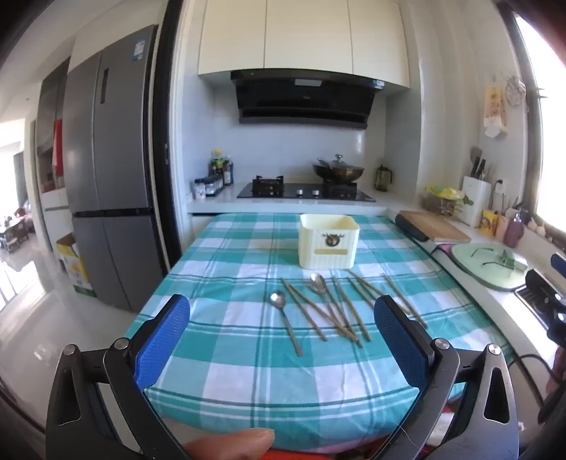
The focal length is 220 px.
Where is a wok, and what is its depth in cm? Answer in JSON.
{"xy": [336, 171], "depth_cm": 114.4}
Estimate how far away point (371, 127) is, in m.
1.395
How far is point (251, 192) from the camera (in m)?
1.228
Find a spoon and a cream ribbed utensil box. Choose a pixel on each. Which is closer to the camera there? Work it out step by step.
Spoon: at (278, 299), depth: about 47.3 cm
Cream ribbed utensil box: at (327, 237), depth: about 57.2 cm
Comparison: 47.3 < 57.2
Closer to the camera: spoon
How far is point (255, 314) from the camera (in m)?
0.447
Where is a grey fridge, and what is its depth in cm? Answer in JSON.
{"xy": [109, 136], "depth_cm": 82.4}
